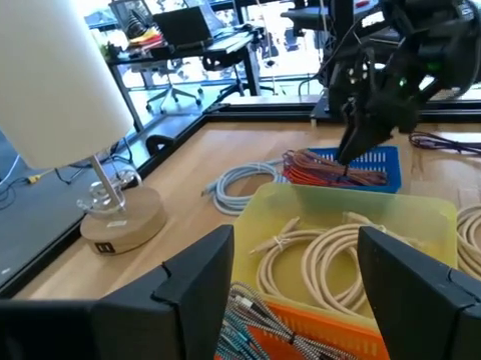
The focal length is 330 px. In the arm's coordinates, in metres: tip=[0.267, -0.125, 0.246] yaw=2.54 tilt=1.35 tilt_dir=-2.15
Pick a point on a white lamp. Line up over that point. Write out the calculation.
White lamp: pixel (19, 50)
Where the gripper would land: below the picture
Offset right in the picture ≈ -0.274 m
Offset up in the picture ≈ 0.292 m
Picture right, in the arm's axes = (cos(yaw), sin(yaw)) = (cos(2.54), sin(2.54)) = (-0.824, 0.566)
Picture up, in the arm's axes = (-sin(yaw), cos(yaw)) = (-0.566, -0.824)
Move = offset right × picture right + offset up × picture up = -0.274 × (-0.824, 0.566) + 0.292 × (-0.566, -0.824) = (0.061, -0.396) m
Target = tip + move = (0.267, -0.125) + (0.061, -0.396) = (0.328, -0.521) m
Length of the move = √(0.061² + (-0.396)²) = 0.401 m
Lined up before the move (within 0.02 m)? 0.401 ≥ 0.02, so no
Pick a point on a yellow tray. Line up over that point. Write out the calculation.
Yellow tray: pixel (418, 216)
Where the gripper would land: below the picture
Offset right in the picture ≈ 0.160 m
Offset up in the picture ≈ 0.241 m
Picture right, in the arm's axes = (cos(yaw), sin(yaw)) = (cos(2.54), sin(2.54)) = (-0.824, 0.566)
Picture up, in the arm's axes = (-sin(yaw), cos(yaw)) = (-0.566, -0.824)
Move = offset right × picture right + offset up × picture up = 0.160 × (-0.824, 0.566) + 0.241 × (-0.566, -0.824) = (-0.268, -0.108) m
Target = tip + move = (0.267, -0.125) + (-0.268, -0.108) = (-0.001, -0.233) m
Length of the move = √((-0.268)² + (-0.108)²) = 0.289 m
Lined up before the move (within 0.02 m)? 0.289 ≥ 0.02, so no
